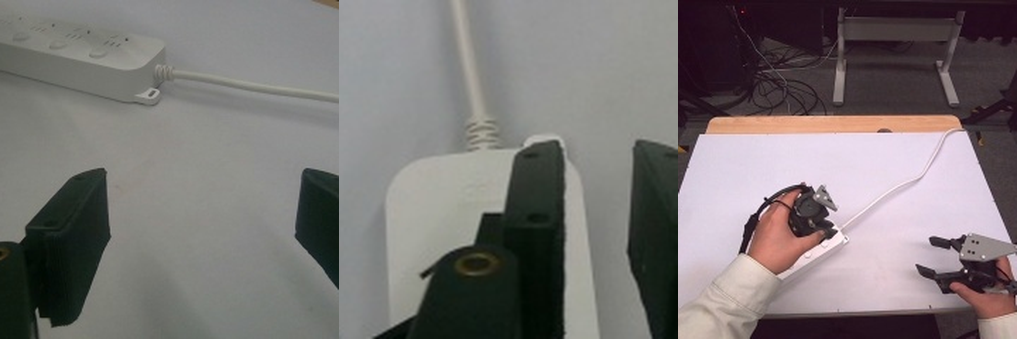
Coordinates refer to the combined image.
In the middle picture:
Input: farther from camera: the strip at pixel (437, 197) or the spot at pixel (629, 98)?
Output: spot at pixel (629, 98)
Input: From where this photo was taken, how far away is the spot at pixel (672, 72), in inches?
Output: 8.5
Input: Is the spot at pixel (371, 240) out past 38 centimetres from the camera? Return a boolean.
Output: false
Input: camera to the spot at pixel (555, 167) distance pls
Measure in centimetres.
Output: 10.4
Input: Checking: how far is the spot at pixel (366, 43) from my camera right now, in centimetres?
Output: 23.2
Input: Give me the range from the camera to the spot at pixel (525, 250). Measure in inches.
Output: 3.3
